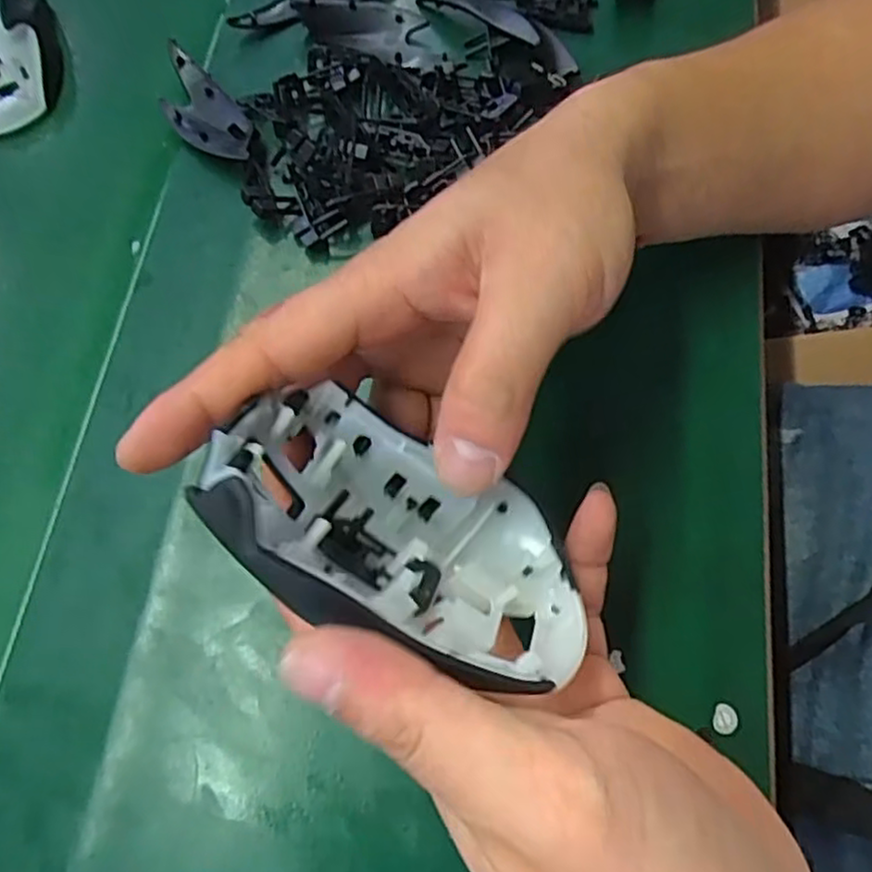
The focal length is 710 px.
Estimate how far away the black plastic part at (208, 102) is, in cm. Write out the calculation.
Opposite edges: (168, 46), (252, 133)
Real span ≈ 6.3 cm
Span in pixels = √((252 - 168)² + (133 - 46)²) = 121 px
Distance = focal length · real span / span in pixels = 710 · 6.3 / 121 = 37.0 cm
